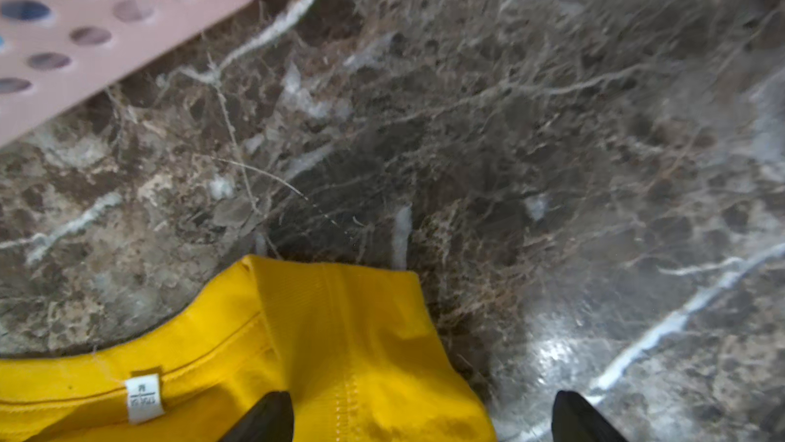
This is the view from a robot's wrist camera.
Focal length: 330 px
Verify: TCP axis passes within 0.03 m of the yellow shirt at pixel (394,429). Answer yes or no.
yes
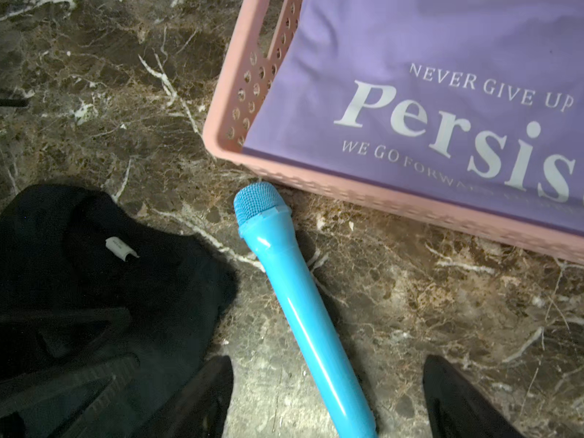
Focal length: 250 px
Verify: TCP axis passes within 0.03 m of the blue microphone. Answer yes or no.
no
